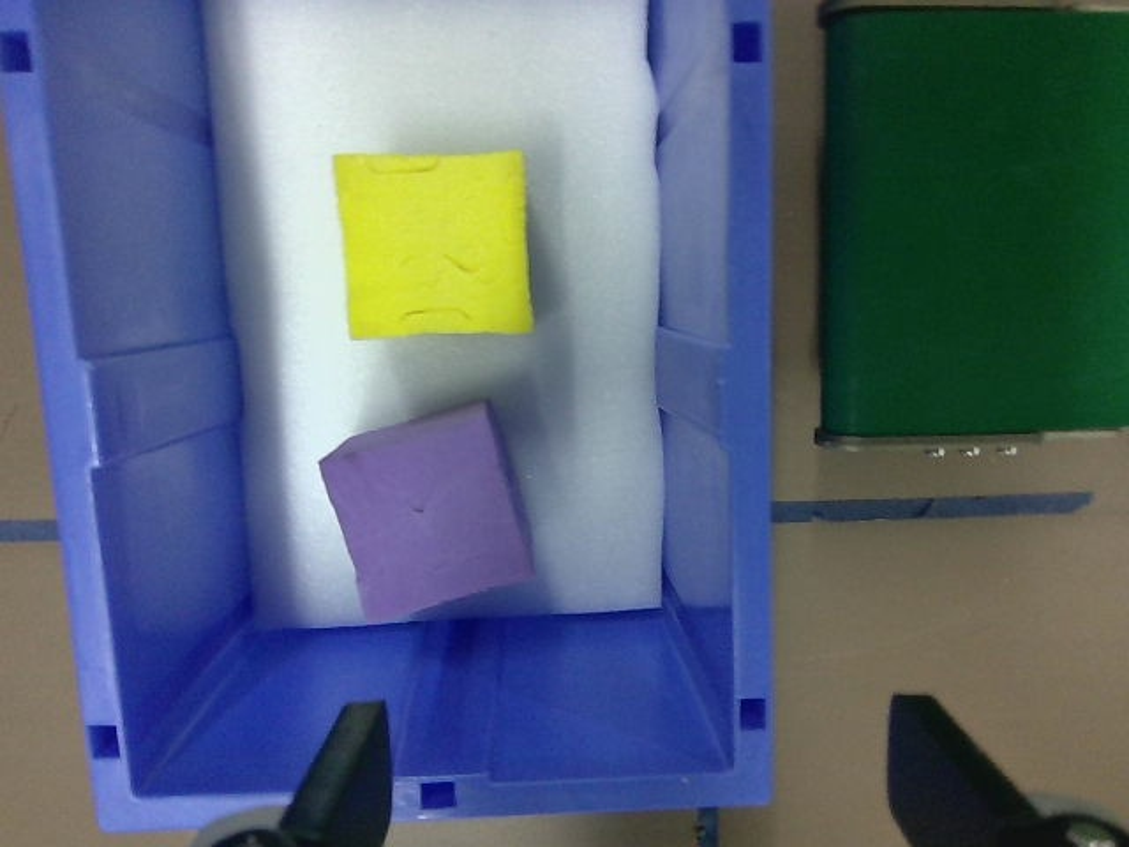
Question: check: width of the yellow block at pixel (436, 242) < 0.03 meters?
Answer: no

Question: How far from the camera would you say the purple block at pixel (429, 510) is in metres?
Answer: In camera coordinates, the purple block at pixel (429, 510) has a depth of 0.272 meters.

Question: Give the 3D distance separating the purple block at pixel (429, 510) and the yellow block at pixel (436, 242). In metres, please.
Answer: The real-world distance between the purple block at pixel (429, 510) and the yellow block at pixel (436, 242) is approximately 0.088 meters.

